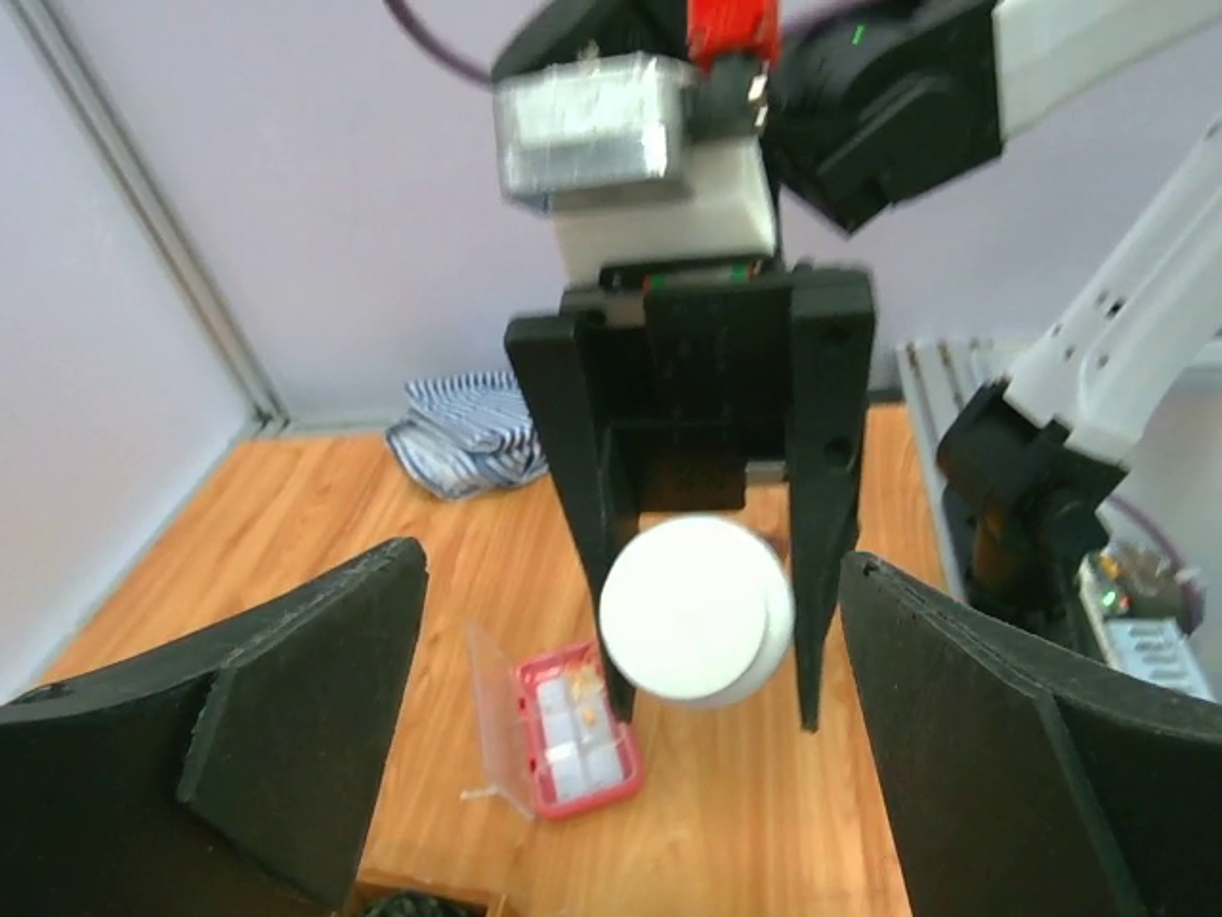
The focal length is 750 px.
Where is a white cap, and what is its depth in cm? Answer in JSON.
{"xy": [694, 591], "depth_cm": 17.1}
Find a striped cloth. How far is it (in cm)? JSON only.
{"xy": [464, 440], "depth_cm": 69.4}
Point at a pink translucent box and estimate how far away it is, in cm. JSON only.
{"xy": [562, 759], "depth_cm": 46.0}
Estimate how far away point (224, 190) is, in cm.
73.9
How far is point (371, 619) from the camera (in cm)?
12.1
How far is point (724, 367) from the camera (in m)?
0.217
